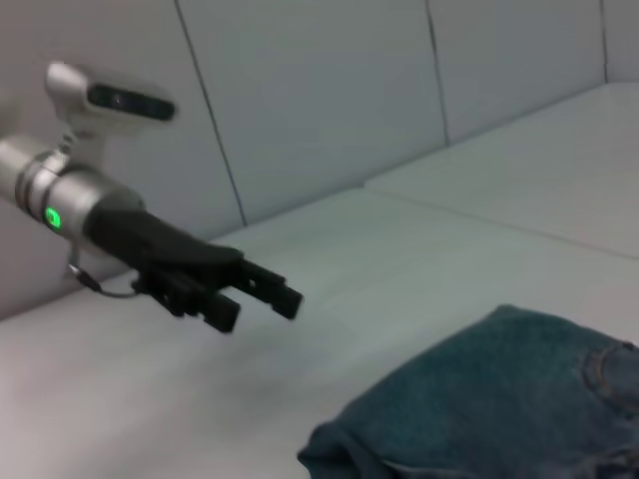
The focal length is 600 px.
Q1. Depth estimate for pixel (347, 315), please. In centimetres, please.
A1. 60.9cm.

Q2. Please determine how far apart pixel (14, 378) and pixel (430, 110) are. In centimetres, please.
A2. 79.9cm.

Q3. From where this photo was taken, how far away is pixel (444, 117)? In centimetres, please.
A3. 113.4cm.

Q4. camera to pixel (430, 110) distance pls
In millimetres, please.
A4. 1116mm.

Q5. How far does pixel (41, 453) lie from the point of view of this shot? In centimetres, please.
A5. 52.2cm.

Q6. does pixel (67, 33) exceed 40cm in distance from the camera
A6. Yes.

